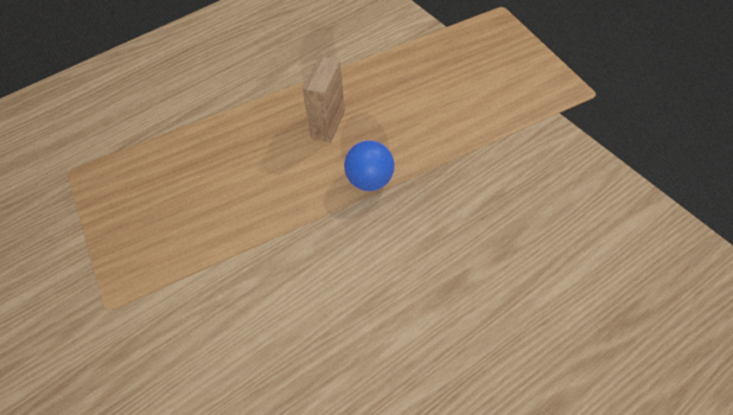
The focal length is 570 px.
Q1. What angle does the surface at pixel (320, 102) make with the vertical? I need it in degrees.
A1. 0 deg

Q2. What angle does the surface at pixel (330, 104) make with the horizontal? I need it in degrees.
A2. 90 deg

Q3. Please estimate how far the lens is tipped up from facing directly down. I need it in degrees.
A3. 34 deg

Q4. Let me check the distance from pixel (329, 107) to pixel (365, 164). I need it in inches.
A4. 4 in

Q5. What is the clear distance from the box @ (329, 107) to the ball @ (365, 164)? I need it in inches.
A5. 2 in

